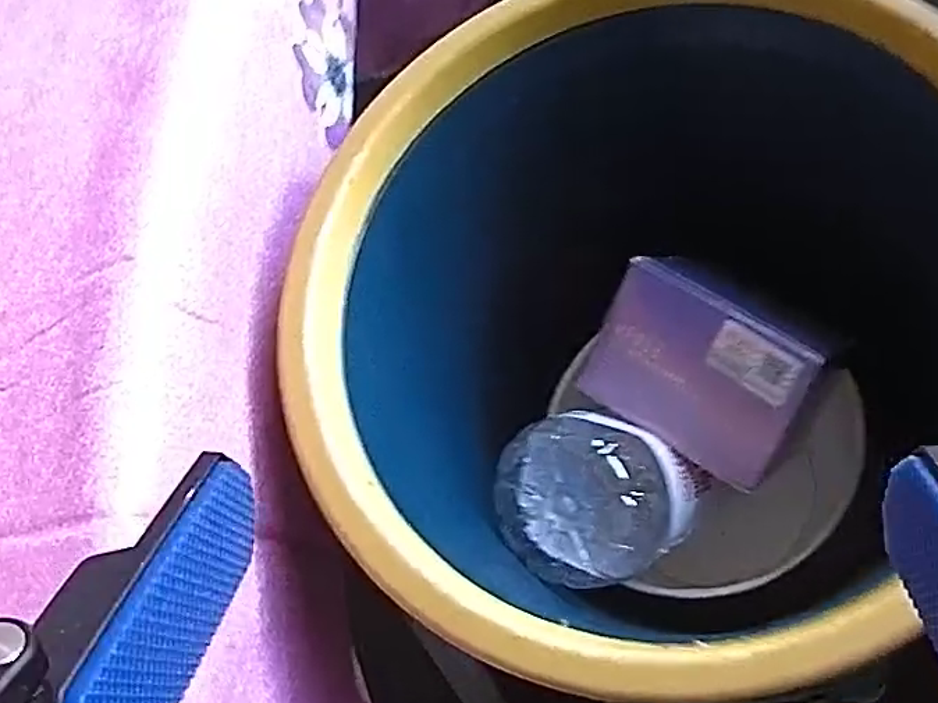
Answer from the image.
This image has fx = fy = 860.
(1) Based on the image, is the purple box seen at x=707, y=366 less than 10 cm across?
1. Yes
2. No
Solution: 1
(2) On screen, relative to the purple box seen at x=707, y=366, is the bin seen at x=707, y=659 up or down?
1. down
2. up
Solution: 1
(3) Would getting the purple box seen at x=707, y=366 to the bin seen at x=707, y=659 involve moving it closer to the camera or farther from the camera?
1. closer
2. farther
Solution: 1
